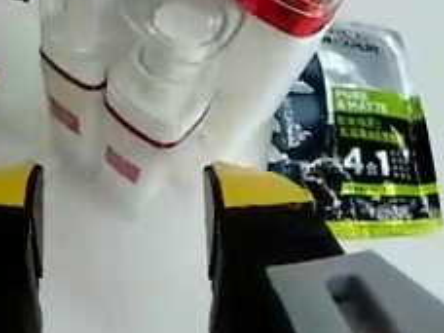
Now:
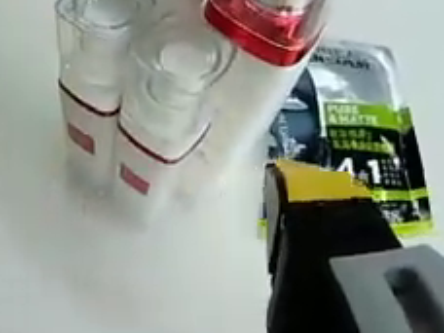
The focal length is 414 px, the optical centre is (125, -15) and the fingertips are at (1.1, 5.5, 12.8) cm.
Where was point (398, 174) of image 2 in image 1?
[407, 167]
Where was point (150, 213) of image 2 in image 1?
[141, 202]
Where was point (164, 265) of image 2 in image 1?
[155, 260]
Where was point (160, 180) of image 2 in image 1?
[152, 165]
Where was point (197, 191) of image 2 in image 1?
[195, 178]
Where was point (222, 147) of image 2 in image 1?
[223, 130]
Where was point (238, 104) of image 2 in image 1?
[243, 81]
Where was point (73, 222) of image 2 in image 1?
[58, 210]
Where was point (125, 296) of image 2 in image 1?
[113, 295]
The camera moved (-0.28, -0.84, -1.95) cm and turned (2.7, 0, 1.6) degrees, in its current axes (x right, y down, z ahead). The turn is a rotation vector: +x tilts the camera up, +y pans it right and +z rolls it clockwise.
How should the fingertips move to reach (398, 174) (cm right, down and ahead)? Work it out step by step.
In image 1: (407, 167)
Lens distortion: too large to triangulate
Depth ≈ 20.0 cm
Right of the camera ≈ 17.3 cm
Down from the camera ≈ 12.0 cm
Offset = (right, down, depth) - fingertips = (17.3, 12.0, 20.0) - (1.1, 5.5, 12.8) = (16.2, 6.5, 7.2) cm
If I closed now, would that point be between the fingertips? no
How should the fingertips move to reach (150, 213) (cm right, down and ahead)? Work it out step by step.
In image 1: (141, 202)
Lens distortion: too large to triangulate
Depth ≈ 17.4 cm
Right of the camera ≈ 1.2 cm
Down from the camera ≈ 10.7 cm
Offset = (right, down, depth) - fingertips = (1.2, 10.7, 17.4) - (1.1, 5.5, 12.8) = (0.1, 5.2, 4.6) cm
If I closed now, would that point be between the fingertips? no
